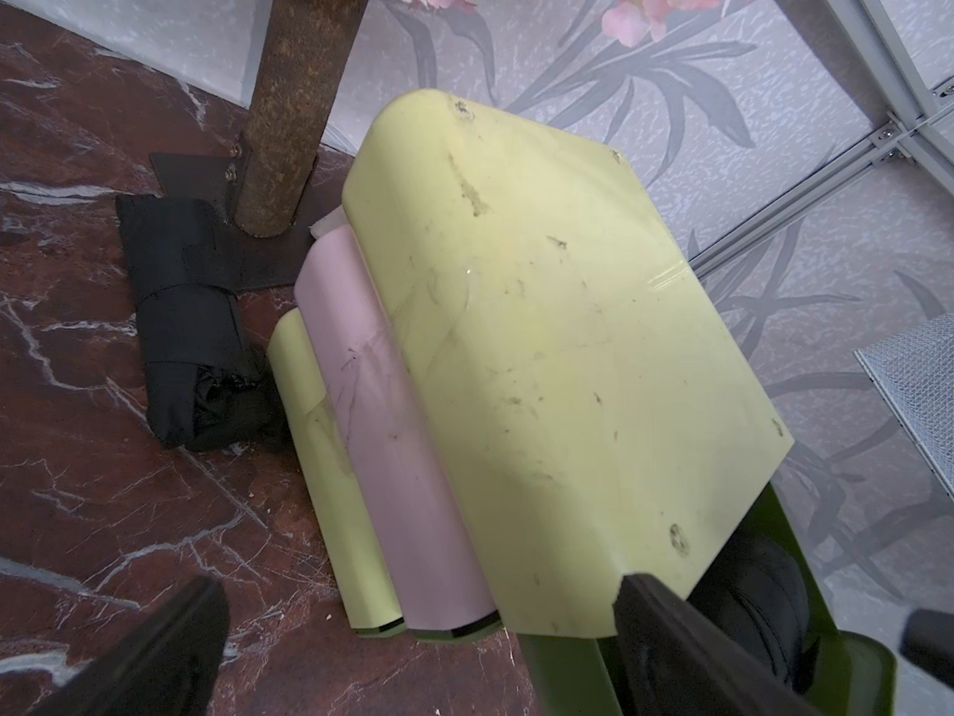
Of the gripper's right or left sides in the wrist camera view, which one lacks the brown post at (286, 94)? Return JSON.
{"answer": "right"}
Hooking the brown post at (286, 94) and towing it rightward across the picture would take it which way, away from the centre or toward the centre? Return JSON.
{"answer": "toward the centre"}
